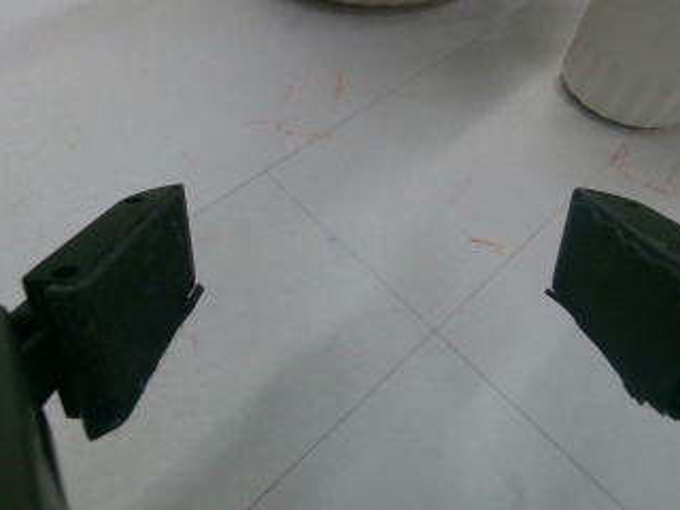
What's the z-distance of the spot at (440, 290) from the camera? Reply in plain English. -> 0.160m from the camera.
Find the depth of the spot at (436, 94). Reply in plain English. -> Approximately 0.214m.
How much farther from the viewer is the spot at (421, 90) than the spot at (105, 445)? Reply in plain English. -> About 0.084m further away.
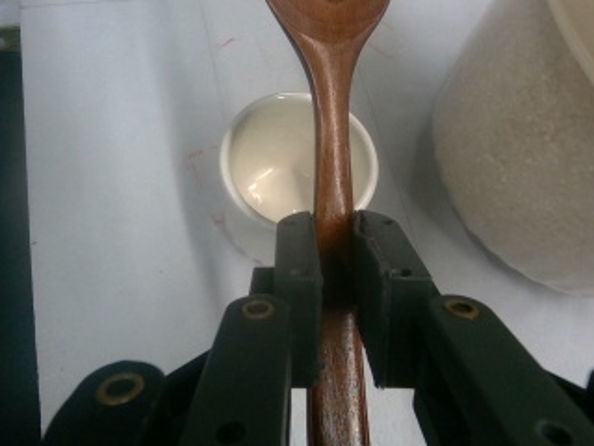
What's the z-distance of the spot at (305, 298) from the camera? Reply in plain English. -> 0.073m from the camera.
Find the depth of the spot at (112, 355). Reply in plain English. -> Approximately 0.191m.
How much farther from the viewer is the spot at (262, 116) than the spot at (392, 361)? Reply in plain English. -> About 0.094m further away.
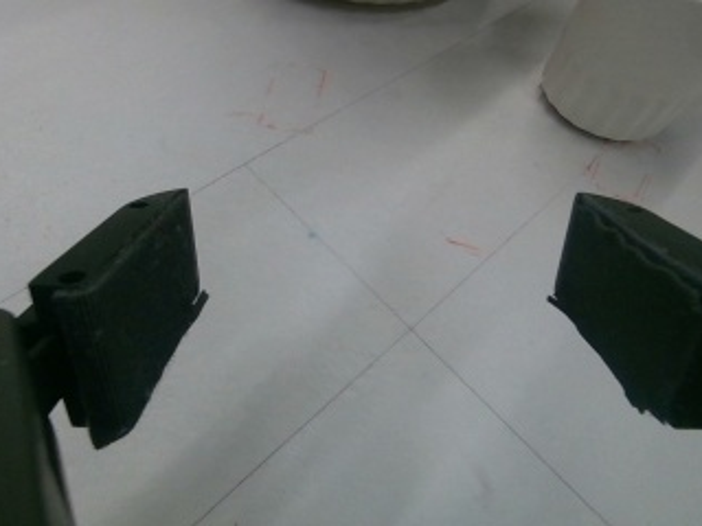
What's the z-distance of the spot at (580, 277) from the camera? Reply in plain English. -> 0.093m from the camera.
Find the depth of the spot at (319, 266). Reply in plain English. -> Approximately 0.169m.
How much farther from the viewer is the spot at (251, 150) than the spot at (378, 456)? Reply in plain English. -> About 0.056m further away.
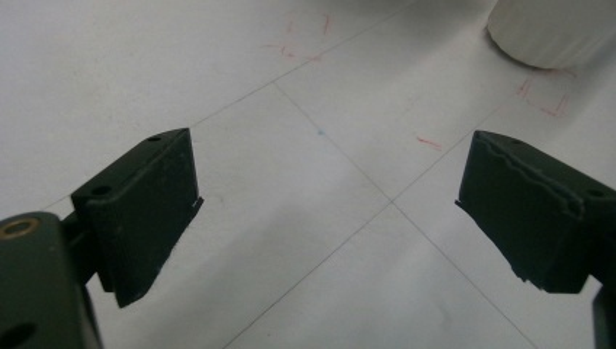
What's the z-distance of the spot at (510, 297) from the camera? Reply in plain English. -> 0.131m from the camera.
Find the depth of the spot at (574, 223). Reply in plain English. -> Approximately 0.062m.
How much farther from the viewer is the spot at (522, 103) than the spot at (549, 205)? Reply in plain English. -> About 0.116m further away.
